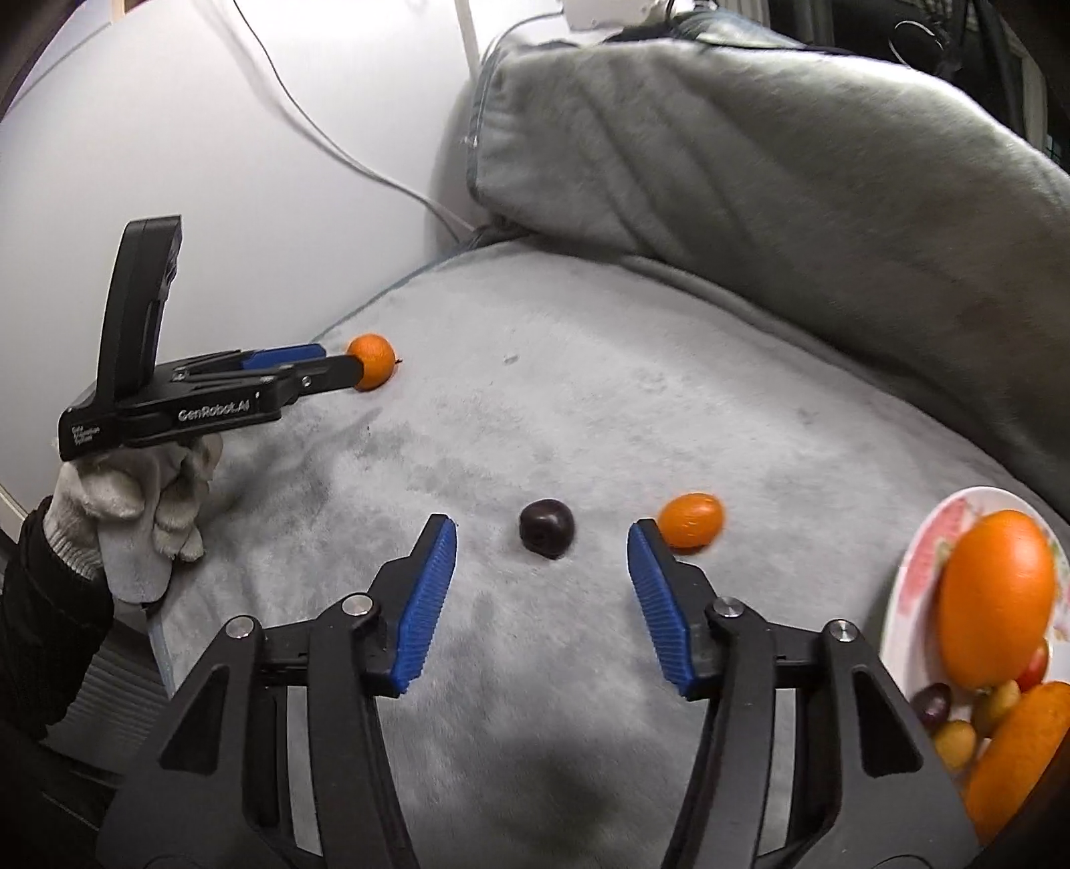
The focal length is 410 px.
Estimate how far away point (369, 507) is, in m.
0.199
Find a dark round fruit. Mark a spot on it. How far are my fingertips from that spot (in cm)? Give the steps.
Where the fingertips would meet: pixel (541, 535), depth ≈ 12.9 cm
Dark round fruit: pixel (548, 526), depth ≈ 16.5 cm
Ahead = object depth − fingertip depth = 16.5 − 12.9 = 3.6 cm
Right of the fingertips ≈ 0.3 cm
Down from the fingertips ≈ 0.6 cm
Total distance = √(ahead² + right² + down²) = √(3.6² + 0.3² + 0.6²) = 3.7 cm
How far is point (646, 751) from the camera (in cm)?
10.7
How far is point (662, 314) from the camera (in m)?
0.274
